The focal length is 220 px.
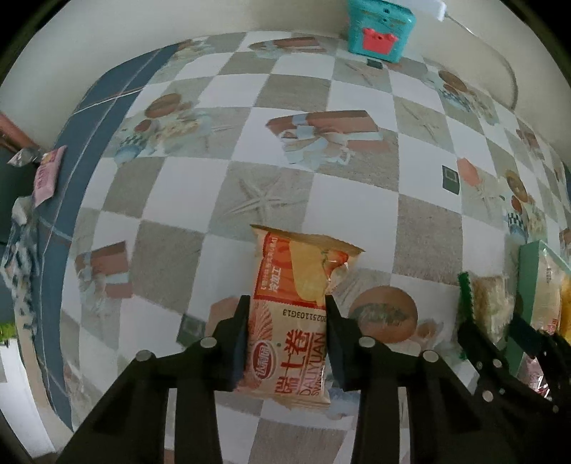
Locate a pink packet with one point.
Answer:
(46, 175)

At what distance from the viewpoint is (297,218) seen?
0.148m

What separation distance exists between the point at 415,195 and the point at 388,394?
0.146 metres

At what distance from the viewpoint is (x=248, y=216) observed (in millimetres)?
151

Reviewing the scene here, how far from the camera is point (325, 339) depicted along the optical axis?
9.4 cm

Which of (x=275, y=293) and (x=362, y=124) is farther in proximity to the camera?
(x=362, y=124)

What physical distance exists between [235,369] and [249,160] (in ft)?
0.471

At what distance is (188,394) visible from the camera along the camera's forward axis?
2.02 inches

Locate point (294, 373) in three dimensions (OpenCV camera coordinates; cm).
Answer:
(0.4, 5.8, 8.7)

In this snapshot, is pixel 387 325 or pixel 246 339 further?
pixel 387 325

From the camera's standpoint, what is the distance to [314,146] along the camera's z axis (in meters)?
0.159

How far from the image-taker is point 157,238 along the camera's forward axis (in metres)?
0.152

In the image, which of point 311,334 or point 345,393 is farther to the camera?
point 345,393

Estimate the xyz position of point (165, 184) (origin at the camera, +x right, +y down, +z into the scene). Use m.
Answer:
(-0.101, -0.052, 0.162)

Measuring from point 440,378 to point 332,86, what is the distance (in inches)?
9.46

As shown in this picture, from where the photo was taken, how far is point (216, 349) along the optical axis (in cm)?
7.3

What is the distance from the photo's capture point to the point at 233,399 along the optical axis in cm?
12.5

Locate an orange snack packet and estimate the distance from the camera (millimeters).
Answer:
[296, 285], 100 millimeters

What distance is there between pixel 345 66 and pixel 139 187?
25.5 cm
